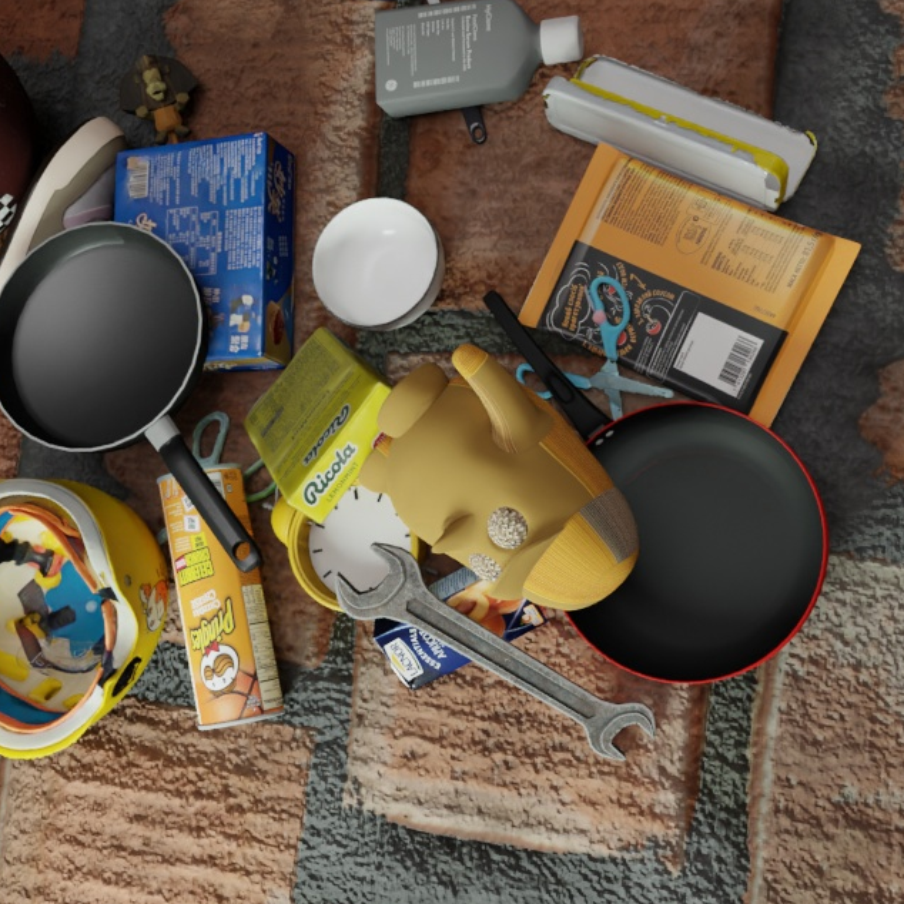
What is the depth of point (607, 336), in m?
1.050
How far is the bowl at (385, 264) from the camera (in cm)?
112.2
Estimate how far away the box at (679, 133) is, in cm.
104.1
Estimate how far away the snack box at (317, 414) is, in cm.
108.5
